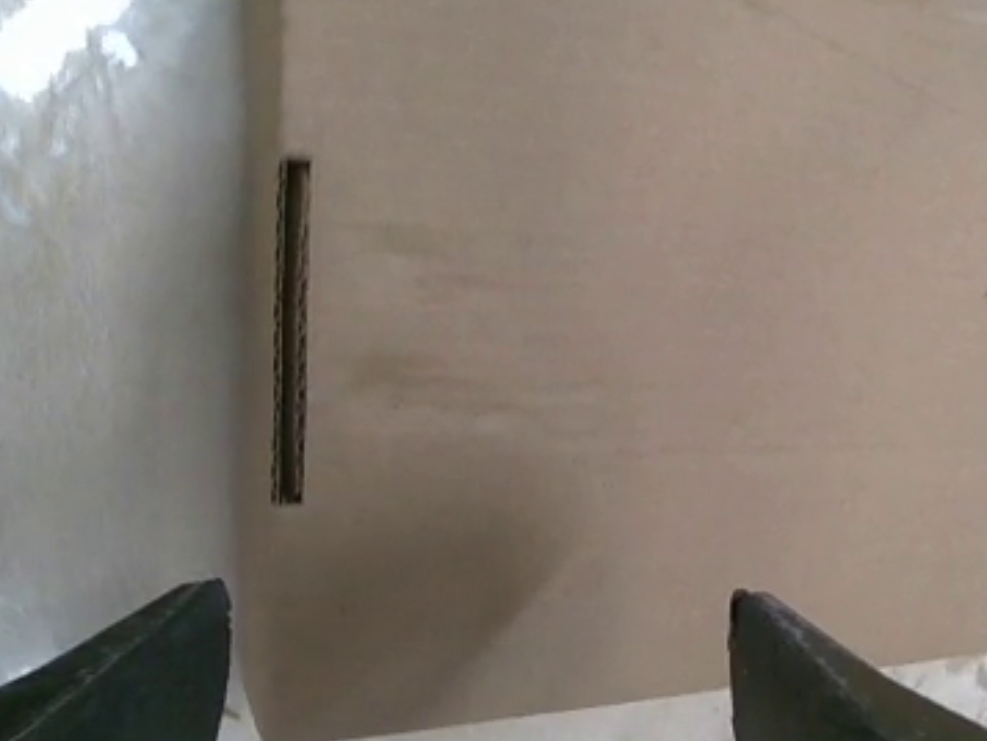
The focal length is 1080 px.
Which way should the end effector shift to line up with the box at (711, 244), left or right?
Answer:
Right
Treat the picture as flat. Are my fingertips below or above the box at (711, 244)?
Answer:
Below
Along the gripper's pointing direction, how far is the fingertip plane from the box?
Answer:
About 2.3 inches
